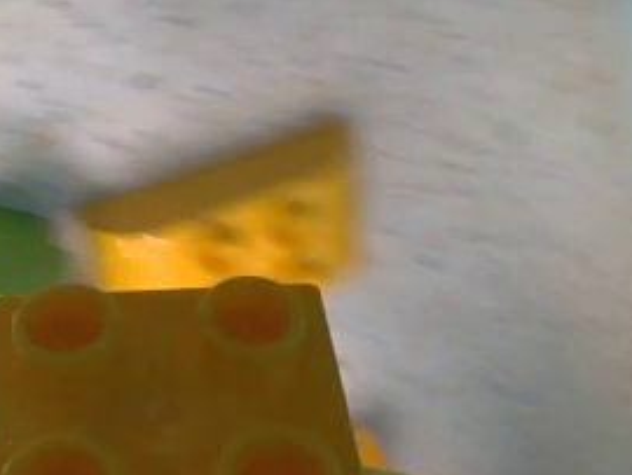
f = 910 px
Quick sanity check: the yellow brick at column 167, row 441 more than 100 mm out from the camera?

no

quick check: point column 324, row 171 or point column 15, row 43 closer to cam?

point column 15, row 43

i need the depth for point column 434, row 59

209 mm

